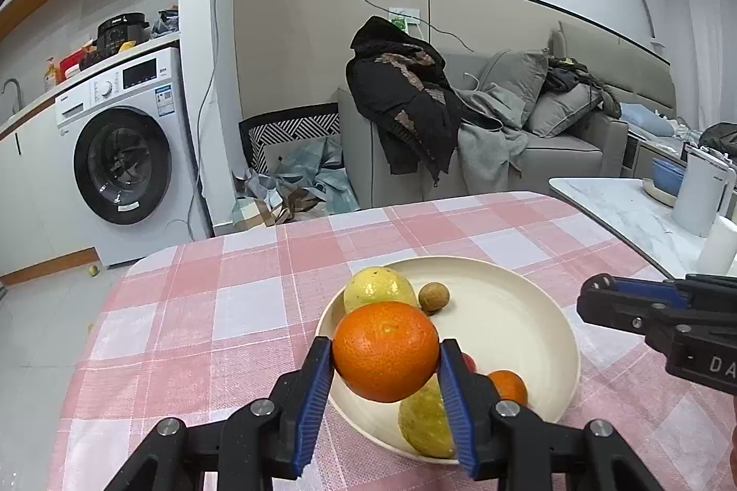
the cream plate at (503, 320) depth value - 0.263 m
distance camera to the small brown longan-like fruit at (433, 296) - 0.265 m
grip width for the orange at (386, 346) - 0.038 m
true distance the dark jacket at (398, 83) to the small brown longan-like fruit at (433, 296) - 0.873 m
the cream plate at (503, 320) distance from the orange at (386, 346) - 0.189 m
